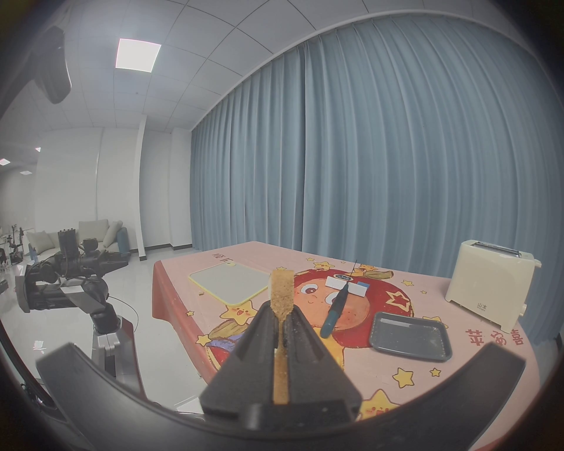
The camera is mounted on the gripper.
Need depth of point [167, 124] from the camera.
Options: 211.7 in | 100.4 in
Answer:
100.4 in
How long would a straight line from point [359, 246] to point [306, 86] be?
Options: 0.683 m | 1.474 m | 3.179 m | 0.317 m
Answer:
1.474 m
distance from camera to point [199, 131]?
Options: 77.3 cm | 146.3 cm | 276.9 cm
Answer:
276.9 cm
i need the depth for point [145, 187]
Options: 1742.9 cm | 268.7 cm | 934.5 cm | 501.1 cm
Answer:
268.7 cm
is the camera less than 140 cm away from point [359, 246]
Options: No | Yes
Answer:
Yes
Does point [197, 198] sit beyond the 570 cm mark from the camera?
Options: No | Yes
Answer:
No
